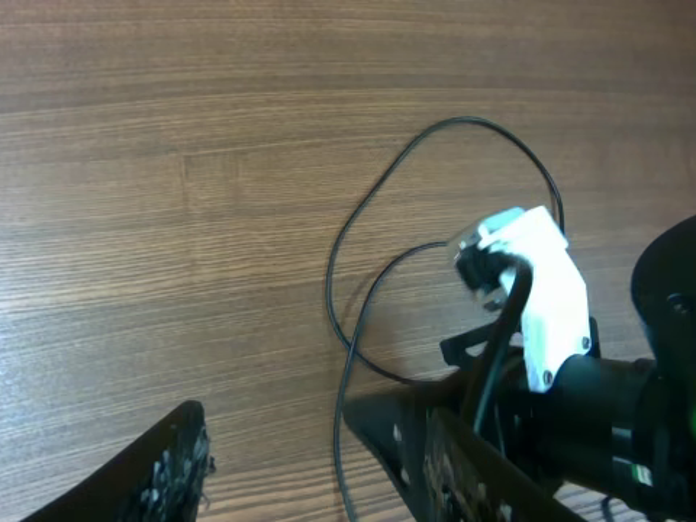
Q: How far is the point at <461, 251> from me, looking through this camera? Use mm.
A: Around 224 mm.
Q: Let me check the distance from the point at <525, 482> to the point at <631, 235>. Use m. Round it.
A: Around 0.45 m.
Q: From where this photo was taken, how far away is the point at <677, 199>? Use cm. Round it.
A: 47 cm, roughly.
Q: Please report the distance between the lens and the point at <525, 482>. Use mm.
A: 66 mm or so.
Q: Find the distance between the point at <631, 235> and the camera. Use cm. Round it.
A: Approximately 44 cm.
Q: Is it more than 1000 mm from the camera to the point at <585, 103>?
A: No.
